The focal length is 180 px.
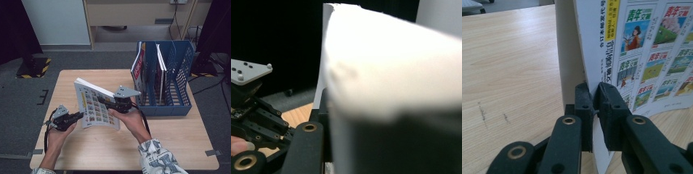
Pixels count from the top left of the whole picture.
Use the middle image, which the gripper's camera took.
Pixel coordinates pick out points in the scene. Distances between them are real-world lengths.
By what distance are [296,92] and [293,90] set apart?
101 millimetres

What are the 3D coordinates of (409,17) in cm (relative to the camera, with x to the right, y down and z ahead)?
(47.2, -51.9, 134.2)

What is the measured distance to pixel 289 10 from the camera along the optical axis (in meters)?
1.143

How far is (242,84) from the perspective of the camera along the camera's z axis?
183 mm

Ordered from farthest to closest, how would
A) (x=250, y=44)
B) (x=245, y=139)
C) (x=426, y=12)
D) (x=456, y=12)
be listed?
(x=426, y=12), (x=456, y=12), (x=250, y=44), (x=245, y=139)

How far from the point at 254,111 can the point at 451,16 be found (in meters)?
1.543

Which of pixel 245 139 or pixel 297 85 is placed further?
pixel 297 85

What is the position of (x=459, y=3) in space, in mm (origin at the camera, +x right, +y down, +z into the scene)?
(793, -586, 1278)

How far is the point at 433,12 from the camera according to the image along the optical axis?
4.741 feet

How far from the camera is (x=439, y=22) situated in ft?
4.705

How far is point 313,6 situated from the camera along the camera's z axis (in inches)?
48.06

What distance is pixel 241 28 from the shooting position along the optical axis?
1.034 metres

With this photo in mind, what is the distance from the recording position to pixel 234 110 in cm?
20.3

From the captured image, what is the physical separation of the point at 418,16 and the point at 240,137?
1.690 metres

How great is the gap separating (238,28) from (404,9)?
3.800 feet

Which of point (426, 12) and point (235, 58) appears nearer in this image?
point (235, 58)

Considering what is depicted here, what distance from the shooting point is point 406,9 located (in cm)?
134.1

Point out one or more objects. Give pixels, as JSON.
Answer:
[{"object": "thick white page block", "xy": [411, 72]}]
